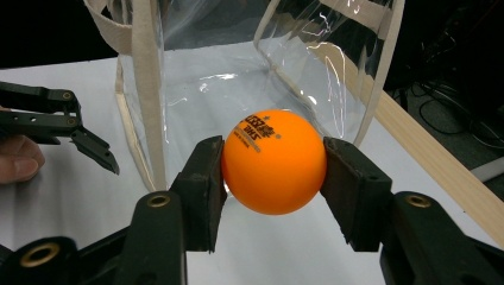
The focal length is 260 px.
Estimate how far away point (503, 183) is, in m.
1.218
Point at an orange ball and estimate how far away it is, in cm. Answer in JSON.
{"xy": [273, 163], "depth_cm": 6.9}
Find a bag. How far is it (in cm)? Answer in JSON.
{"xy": [222, 59], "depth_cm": 42.9}
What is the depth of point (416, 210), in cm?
6.0
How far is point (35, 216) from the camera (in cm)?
23.9
